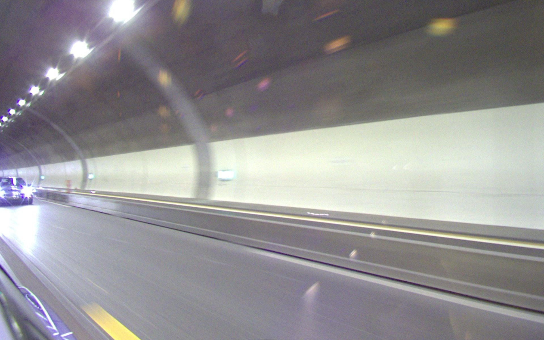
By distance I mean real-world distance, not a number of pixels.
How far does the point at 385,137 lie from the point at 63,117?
1021 inches

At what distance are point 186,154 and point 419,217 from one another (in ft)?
41.3

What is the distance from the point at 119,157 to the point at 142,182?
422 centimetres

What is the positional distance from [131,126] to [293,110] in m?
13.0

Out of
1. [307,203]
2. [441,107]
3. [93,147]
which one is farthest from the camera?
[93,147]

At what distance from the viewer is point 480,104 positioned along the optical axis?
24.1ft

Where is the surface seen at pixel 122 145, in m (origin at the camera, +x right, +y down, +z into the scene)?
(-11.08, -1.72, 21.57)

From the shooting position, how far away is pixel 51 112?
942 inches

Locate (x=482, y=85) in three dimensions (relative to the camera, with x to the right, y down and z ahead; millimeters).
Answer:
(5493, -2068, 7238)

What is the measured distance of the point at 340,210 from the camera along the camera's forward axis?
32.1 ft

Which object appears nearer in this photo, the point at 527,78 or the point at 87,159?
the point at 527,78

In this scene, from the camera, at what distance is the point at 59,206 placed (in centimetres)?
1309

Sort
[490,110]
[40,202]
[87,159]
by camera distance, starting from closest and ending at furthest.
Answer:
[490,110] < [40,202] < [87,159]

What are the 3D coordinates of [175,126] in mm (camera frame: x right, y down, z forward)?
(-5234, -2363, 16058)

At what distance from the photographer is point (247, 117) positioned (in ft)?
40.9

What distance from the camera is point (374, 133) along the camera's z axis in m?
9.30

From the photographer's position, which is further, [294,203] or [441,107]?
[294,203]

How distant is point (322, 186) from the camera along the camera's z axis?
10665 millimetres

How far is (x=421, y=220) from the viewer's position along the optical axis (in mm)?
7714

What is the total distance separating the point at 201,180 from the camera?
1569 centimetres

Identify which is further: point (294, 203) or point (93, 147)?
point (93, 147)

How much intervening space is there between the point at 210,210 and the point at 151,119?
899cm

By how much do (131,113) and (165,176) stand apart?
4.38 meters
